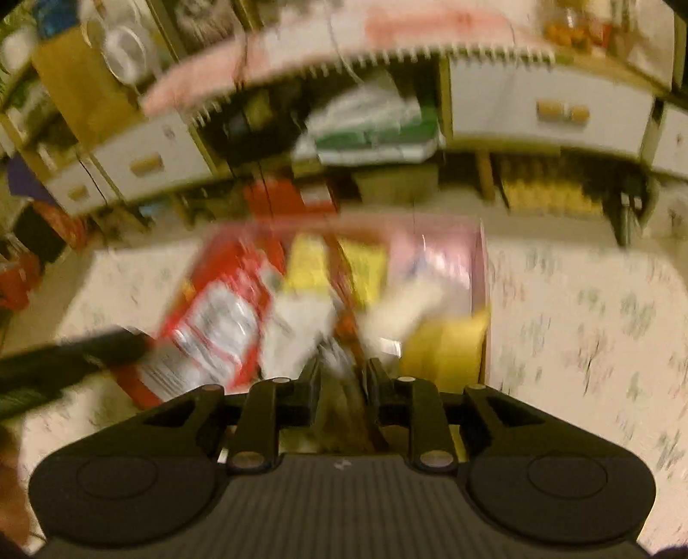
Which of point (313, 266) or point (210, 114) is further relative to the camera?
point (210, 114)

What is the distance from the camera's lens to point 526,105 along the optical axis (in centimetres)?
45.6

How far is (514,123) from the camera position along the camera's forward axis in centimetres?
49.7

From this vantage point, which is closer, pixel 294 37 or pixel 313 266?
pixel 313 266

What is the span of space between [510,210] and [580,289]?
547mm

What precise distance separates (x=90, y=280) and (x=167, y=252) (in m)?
0.175

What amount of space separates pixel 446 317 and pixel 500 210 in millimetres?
601

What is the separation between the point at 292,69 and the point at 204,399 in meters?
0.603

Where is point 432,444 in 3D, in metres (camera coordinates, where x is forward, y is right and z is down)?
(0.060, 0.019, 0.032)

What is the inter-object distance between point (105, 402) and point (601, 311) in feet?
1.622

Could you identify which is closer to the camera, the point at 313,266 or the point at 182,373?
the point at 182,373

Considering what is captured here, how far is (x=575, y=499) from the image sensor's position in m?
0.036

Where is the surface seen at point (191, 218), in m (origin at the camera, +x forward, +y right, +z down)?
(0.928, -0.478, -0.235)

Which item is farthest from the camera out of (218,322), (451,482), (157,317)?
(157,317)

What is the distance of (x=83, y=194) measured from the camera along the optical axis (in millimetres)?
785

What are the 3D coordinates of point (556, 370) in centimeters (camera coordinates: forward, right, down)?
(19.7, 16.2, 5.9)

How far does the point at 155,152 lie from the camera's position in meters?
0.656

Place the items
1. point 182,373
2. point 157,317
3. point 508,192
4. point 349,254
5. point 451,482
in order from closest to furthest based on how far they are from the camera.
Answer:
point 451,482 → point 182,373 → point 349,254 → point 157,317 → point 508,192

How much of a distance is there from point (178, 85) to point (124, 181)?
1.225 feet

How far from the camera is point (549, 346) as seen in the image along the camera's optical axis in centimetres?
20.9

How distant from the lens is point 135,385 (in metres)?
0.160

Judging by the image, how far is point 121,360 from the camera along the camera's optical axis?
0.471ft

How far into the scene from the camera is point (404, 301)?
0.222 m
